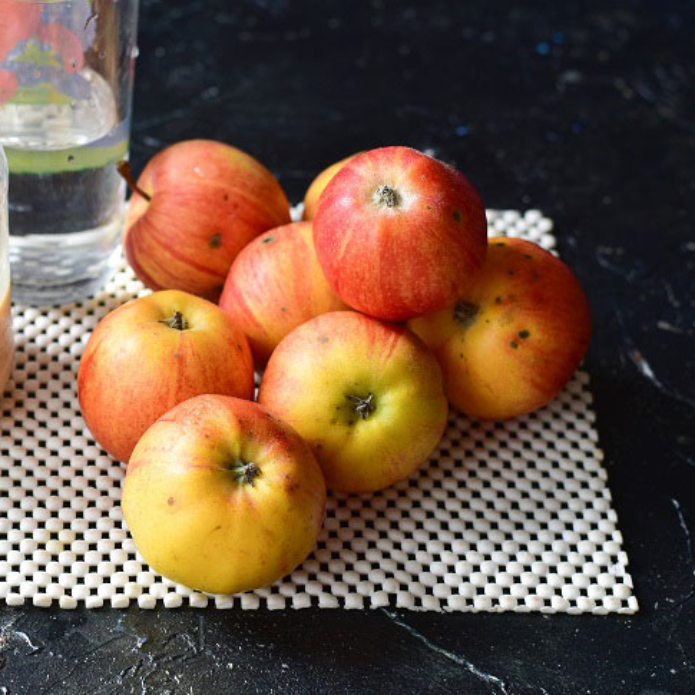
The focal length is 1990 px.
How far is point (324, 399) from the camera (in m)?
0.632
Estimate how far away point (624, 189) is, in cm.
80.3
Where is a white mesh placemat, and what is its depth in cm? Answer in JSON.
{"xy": [89, 555], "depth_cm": 64.3}
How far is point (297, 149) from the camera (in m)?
0.814
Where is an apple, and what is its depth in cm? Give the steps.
Pixel: (222, 496)
Edges: (132, 456), (315, 538)
Apparent size = √((315 − 132)² + (538 − 456)²) = 201 px
True size ≈ 6.1 cm
Depth = focal length × true size ÷ apparent size = 1990 × 6.1 ÷ 201 = 60.4 cm
